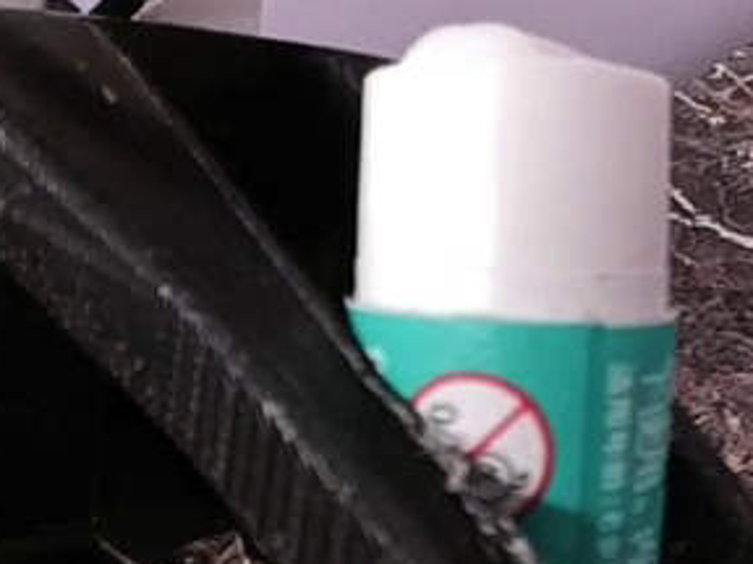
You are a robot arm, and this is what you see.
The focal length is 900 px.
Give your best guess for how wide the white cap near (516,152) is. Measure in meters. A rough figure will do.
0.02

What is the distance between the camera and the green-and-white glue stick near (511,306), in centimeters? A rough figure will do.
5

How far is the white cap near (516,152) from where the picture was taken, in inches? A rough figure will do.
2

